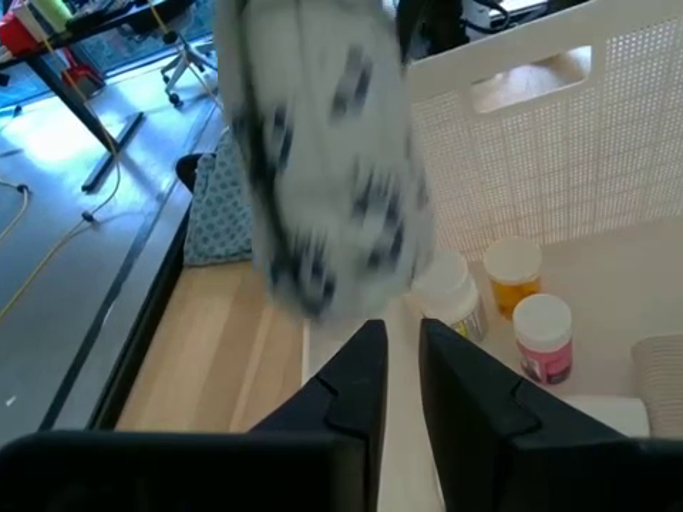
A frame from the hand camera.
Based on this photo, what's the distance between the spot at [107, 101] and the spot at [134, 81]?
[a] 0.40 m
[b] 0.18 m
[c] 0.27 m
[c] 0.27 m

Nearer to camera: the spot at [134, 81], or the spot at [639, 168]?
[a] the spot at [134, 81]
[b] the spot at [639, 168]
[b] the spot at [639, 168]

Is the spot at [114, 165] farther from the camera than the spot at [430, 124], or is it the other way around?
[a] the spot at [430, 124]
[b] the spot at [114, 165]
[b] the spot at [114, 165]

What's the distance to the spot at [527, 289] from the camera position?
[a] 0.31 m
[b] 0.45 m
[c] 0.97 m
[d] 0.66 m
[a] 0.31 m

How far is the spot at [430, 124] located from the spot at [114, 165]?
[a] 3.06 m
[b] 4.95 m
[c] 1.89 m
[a] 3.06 m

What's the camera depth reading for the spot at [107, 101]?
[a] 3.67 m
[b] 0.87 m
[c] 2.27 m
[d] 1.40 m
[a] 3.67 m

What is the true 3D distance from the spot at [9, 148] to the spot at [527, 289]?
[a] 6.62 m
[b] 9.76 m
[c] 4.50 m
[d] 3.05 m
[c] 4.50 m

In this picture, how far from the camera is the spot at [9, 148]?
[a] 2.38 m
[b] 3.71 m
[b] 3.71 m

